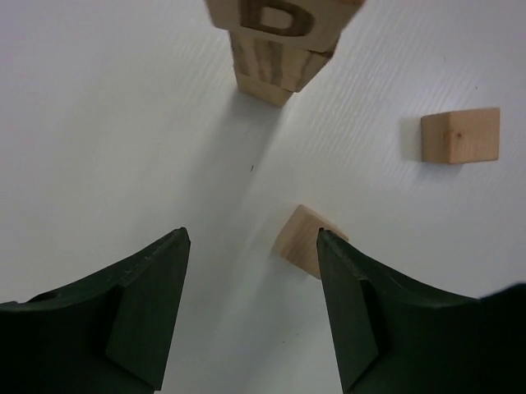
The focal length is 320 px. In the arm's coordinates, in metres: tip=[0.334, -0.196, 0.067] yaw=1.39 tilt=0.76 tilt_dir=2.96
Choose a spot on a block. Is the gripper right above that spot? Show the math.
Block: pixel (457, 137)
Spot straight below the gripper: (254, 215)
Offset right in the picture ≈ 0.113 m
Offset up in the picture ≈ 0.047 m
Picture right, in the arm's axes = (cos(yaw), sin(yaw)) = (cos(1.39), sin(1.39)) = (0.180, 0.984)
Picture up, in the arm's axes = (-sin(yaw), cos(yaw)) = (-0.984, 0.180)
Move = offset right × picture right + offset up × picture up = 0.113 × (0.180, 0.984) + 0.047 × (-0.984, 0.180) = (-0.026, 0.120) m
Goal = tip + move = (0.334, -0.196) + (-0.026, 0.120) = (0.308, -0.076) m
Length of the move = √((-0.026)² + 0.120²) = 0.123 m
Lined up (within 0.02 m)? 0.123 ≥ 0.02, so no
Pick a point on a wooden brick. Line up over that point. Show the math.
Wooden brick: pixel (288, 67)
Spot straight below the gripper: (254, 215)
Offset right in the picture ≈ 0.014 m
Offset up in the picture ≈ 0.065 m
Picture right, in the arm's axes = (cos(yaw), sin(yaw)) = (cos(1.39), sin(1.39)) = (0.180, 0.984)
Picture up, in the arm's axes = (-sin(yaw), cos(yaw)) = (-0.984, 0.180)
Move = offset right × picture right + offset up × picture up = 0.014 × (0.180, 0.984) + 0.065 × (-0.984, 0.180) = (-0.061, 0.025) m
Goal = tip + move = (0.334, -0.196) + (-0.061, 0.025) = (0.273, -0.171) m
Length of the move = √((-0.061)² + 0.025²) = 0.066 m
Lined up already (within 0.02 m)? 0.066 ≥ 0.02, so no
